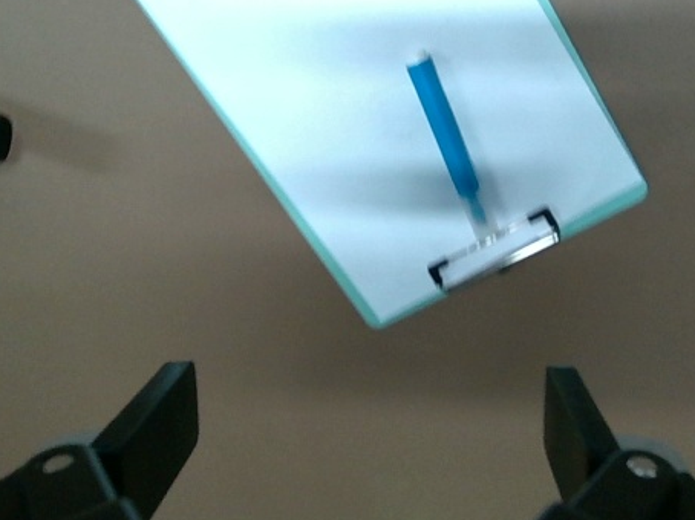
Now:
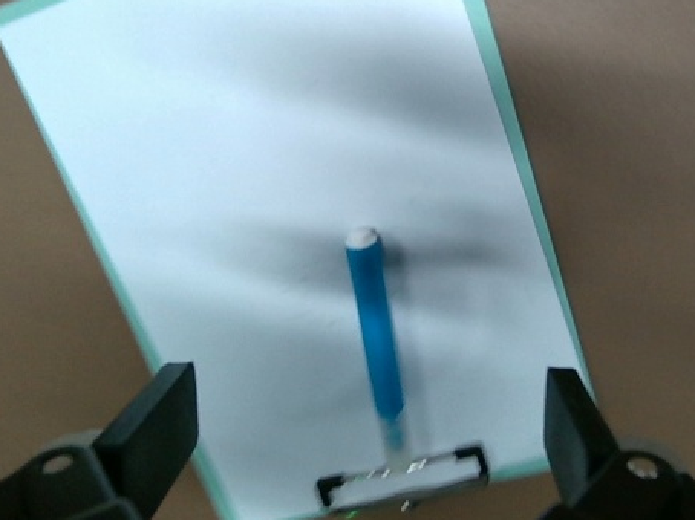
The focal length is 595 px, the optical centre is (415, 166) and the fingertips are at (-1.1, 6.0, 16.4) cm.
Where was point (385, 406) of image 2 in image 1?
[463, 187]
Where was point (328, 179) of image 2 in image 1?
[381, 20]
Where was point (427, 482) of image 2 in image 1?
[512, 247]
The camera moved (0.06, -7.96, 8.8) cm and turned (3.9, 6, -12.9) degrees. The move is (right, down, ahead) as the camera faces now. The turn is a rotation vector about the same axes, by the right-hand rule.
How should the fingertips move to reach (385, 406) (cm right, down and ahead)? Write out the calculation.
Match in image 1: (463, 187)
Lens distortion: small
With the camera's turn undone = (463, 187) rotated by (-3.9, -6, 12.9) degrees = (391, 231)
Parallax in y = 231 - 406 = -175 px
Pixels from centre = 231 - 166 = 65 px
Depth = (focal length * move down - pixels from centre * move ahead) / parallax = (595 * (-7.96) - 65 * 8.8) / (-175) = (-4736.2 - 572) / (-175) = -5308.2 / (-175) = 30.3 cm
Right of the camera = (x - centre x) * depth / focal length = (385 - 415) * 30.3 / 595 = -1.5 cm
Down from the camera = (y - centre y) * depth / focal length = (406 - 166) * 30.3 / 595 = 12.2 cm
From the fingertips = (right, down, depth) - fingertips = (-1.5, 12.2, 30.3) - (-1.1, 6.0, 16.4) = (-0.4, 6.2, 13.9) cm
Between the fingers? no
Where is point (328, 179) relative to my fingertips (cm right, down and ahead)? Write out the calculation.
Match in image 1: (381, 20)
Lens distortion: small
With the camera's turn undone = (381, 20) rotated by (-3.9, -6, 12.9) degrees = (348, 50)
Parallax in y = 50 - 179 = -129 px
Pixels from centre = 50 - 166 = -116 px
Depth = (focal length * move down - pixels from centre * move ahead) / parallax = (595 * (-7.96) - (-116) * 8.8) / (-129) = (-4736.2 - (-1020.8)) / (-129) = -3715.4 / (-129) = 28.8 cm
Right of the camera = (x - centre x) * depth / focal length = (328 - 415) * 28.8 / 595 = -4.2 cm
Down from the camera = (y - centre y) * depth / focal length = (179 - 166) * 28.8 / 595 = 0.6 cm
From the fingertips = (right, down, depth) - fingertips = (-4.2, 0.6, 28.8) - (-1.1, 6.0, 16.4) = (-3.1, -5.4, 12.4) cm
Between the fingers? no
